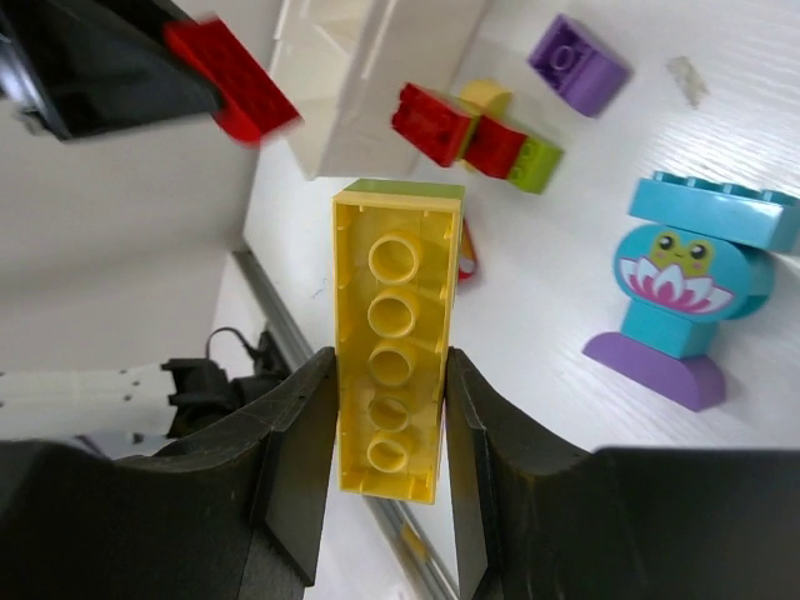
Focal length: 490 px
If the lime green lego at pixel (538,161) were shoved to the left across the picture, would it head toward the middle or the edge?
The middle
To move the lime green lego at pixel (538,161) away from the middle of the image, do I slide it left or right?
Right
